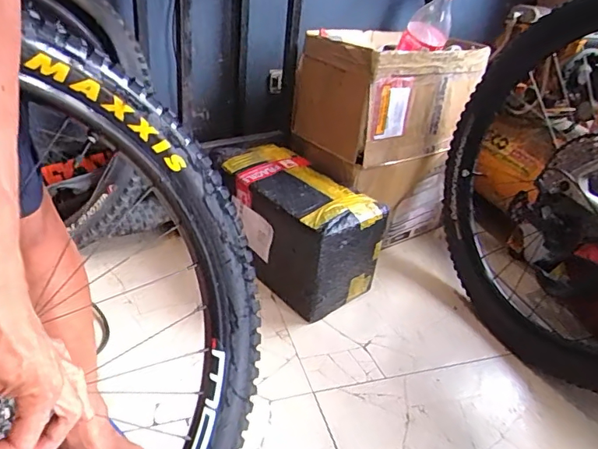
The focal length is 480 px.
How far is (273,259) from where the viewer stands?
1.021 m

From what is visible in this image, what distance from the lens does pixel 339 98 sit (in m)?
1.051

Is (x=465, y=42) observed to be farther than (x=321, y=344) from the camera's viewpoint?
Yes

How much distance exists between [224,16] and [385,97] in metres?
0.512

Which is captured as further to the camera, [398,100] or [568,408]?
[398,100]

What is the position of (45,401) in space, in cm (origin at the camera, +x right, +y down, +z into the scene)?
(-18.2, 12.7, 34.7)

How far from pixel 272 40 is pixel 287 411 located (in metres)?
0.948

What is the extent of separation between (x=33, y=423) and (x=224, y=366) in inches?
10.56

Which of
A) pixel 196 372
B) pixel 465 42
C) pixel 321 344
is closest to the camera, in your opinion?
pixel 196 372

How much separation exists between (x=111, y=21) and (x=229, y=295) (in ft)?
2.300

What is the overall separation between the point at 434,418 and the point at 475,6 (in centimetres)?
112.6

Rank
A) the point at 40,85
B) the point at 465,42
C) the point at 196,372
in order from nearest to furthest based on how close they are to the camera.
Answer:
the point at 40,85, the point at 196,372, the point at 465,42

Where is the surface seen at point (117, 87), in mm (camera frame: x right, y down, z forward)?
(-175, -132, 465)

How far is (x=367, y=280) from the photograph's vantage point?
1.064 metres

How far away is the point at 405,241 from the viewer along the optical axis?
4.153 feet

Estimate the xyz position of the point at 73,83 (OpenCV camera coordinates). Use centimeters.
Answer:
(-20.6, -12.9, 44.0)

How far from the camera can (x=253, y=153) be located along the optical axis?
111.6 centimetres

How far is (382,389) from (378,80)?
598 millimetres

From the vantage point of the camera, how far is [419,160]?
1178 millimetres

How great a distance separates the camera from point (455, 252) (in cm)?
112.6

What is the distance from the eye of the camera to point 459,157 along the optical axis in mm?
1105

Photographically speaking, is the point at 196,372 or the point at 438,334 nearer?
the point at 196,372

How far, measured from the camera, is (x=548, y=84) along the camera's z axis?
109.7 cm
